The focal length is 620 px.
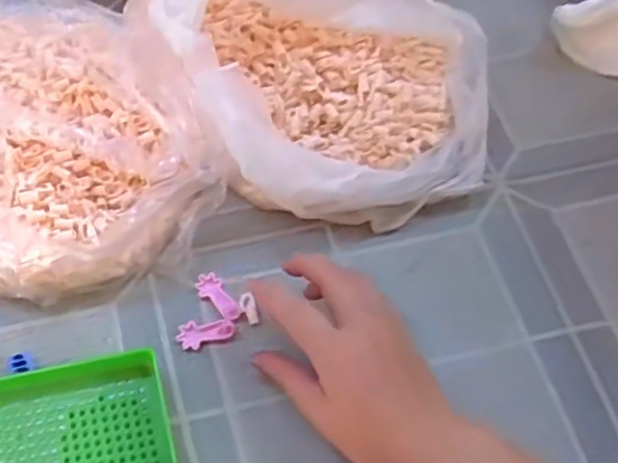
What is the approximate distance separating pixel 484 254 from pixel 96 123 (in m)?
0.302

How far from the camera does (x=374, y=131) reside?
0.496 meters

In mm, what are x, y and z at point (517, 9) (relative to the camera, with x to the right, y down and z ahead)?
(172, -192, 613)

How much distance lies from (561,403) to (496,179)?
0.560 feet

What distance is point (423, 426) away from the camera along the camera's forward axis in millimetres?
369

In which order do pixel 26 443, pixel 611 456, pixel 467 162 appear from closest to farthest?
pixel 26 443 < pixel 611 456 < pixel 467 162

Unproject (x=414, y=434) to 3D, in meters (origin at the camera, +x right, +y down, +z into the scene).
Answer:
(0.056, 0.115, 0.368)

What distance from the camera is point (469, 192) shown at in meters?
0.518

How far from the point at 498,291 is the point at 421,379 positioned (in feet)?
0.431

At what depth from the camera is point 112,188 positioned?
445mm

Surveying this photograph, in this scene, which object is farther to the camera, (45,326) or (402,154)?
(402,154)

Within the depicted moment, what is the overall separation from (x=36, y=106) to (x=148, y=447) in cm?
25.4

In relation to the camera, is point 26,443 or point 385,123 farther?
point 385,123

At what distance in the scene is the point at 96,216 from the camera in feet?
1.401

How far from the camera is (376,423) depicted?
372mm

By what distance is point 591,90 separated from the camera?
589mm

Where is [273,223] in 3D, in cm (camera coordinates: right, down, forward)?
(-3.0, -0.6, 48.4)

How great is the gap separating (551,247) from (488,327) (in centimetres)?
7.8

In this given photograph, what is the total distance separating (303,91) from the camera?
0.491 metres

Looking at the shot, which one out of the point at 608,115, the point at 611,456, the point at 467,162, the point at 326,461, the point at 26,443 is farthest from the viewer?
the point at 608,115

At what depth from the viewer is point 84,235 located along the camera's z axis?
41.3 cm

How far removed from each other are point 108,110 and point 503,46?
36.0 centimetres
